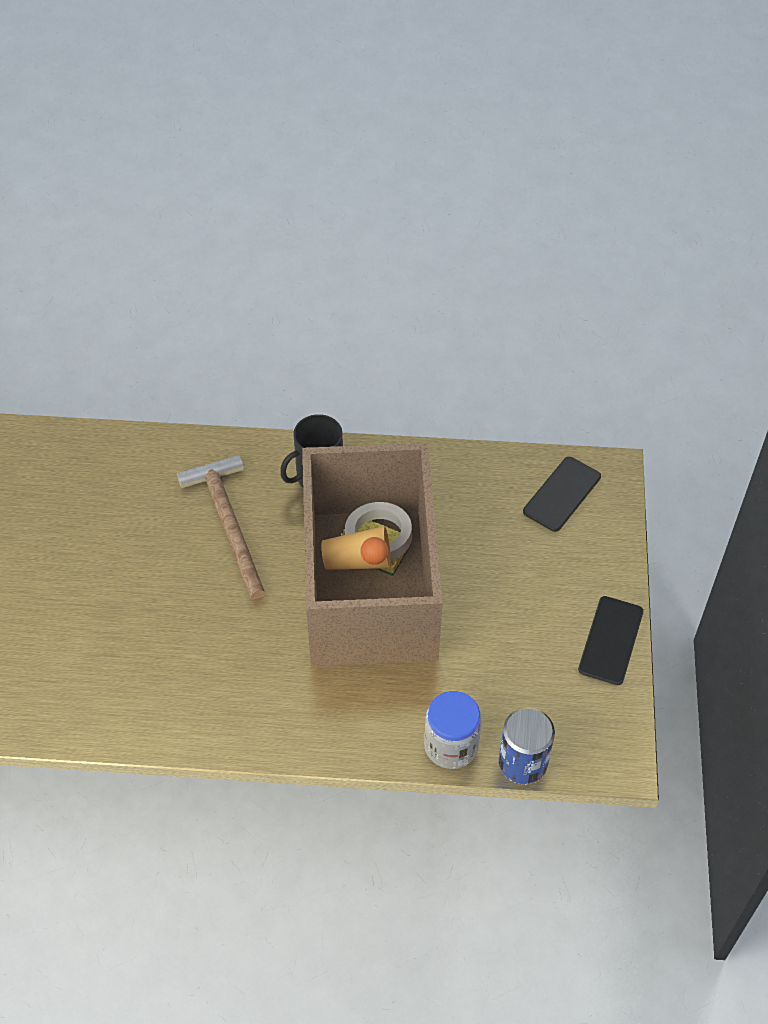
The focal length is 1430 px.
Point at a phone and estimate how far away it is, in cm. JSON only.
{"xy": [562, 494], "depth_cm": 240.9}
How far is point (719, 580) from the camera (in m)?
2.769
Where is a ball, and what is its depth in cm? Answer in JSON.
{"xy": [374, 550], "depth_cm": 217.0}
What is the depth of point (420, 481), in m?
2.299
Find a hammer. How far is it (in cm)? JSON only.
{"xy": [227, 515], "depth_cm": 236.2}
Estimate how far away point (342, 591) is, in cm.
230.3
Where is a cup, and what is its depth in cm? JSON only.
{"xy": [350, 549], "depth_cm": 222.1}
